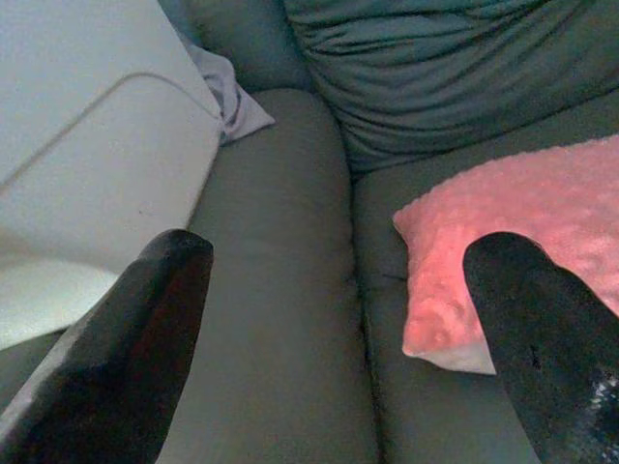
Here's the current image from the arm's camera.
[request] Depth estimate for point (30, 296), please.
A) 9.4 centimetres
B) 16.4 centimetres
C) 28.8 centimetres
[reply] C
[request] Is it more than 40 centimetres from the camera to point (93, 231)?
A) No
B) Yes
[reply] A
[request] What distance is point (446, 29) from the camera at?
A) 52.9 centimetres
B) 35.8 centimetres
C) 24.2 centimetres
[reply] A
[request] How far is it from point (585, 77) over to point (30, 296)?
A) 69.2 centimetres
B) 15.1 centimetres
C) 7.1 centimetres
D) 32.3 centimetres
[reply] A
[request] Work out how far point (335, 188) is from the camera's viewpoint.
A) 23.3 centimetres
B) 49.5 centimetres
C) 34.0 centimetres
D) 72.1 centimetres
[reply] B
